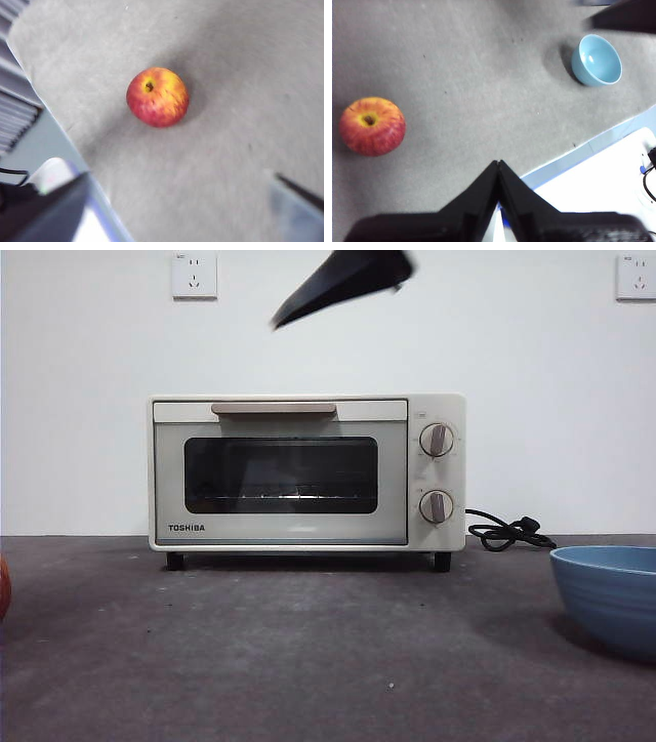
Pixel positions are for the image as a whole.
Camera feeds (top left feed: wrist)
**From this vantage point, how far off is the table seen at (285, 68)?**
From the lens, the table seen at (285, 68) is about 35.7 centimeters away.

**From this vantage point, how far off is pixel (54, 218)?**
From the lens, pixel (54, 218) is about 9.7 centimeters away.

**From this vantage point, how far off is pixel (15, 228)?**
From the lens, pixel (15, 228) is about 8.4 centimeters away.

**From this vantage point, how far off is pixel (207, 142)?**
From the lens, pixel (207, 142) is about 37.9 centimeters away.

